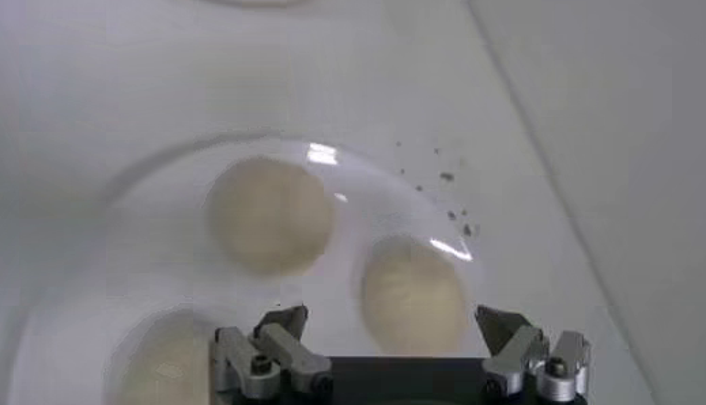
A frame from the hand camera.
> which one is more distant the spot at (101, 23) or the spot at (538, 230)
the spot at (538, 230)
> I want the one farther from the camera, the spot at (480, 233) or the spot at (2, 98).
the spot at (480, 233)
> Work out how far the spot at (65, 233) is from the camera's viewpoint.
10.9 in
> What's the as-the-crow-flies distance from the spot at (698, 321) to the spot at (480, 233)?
7.9 in
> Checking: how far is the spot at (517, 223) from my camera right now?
16.5 in
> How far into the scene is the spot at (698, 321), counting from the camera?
14.4 in
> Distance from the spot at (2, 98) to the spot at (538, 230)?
17.1 in
